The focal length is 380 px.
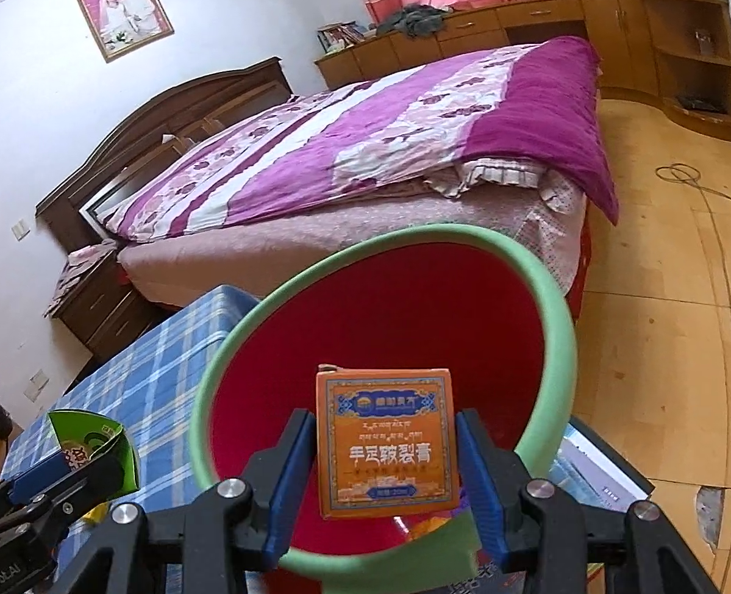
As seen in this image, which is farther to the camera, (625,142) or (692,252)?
(625,142)

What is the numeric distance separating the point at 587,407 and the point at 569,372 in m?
0.666

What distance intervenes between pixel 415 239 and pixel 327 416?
198 millimetres

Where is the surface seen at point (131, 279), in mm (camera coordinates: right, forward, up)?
(-1148, 1578, 104)

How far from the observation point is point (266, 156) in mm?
1395

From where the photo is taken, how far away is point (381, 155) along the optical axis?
65.0cm

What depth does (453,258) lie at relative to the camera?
0.873ft

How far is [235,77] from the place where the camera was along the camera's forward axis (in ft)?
7.533

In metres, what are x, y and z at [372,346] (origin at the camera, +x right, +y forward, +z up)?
(0.006, 0.346, -0.046)

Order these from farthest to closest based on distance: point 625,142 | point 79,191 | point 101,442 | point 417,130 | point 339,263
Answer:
1. point 79,191
2. point 625,142
3. point 417,130
4. point 339,263
5. point 101,442

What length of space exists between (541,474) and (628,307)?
893 millimetres

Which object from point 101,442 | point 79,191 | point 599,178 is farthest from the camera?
point 79,191

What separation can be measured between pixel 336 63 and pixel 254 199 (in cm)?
271.3

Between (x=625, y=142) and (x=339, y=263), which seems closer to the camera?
(x=339, y=263)

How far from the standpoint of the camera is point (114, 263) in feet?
5.075

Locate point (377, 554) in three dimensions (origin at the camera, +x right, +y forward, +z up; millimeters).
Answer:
(4, 131, -108)

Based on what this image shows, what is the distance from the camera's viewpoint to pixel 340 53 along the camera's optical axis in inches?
110.84

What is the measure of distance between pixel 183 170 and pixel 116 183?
0.424 m

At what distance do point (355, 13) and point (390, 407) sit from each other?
3786mm

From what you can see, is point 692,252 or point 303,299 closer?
point 303,299

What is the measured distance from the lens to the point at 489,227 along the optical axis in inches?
20.12

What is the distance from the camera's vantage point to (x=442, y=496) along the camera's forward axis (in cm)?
9.7

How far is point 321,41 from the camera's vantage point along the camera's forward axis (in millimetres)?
2961
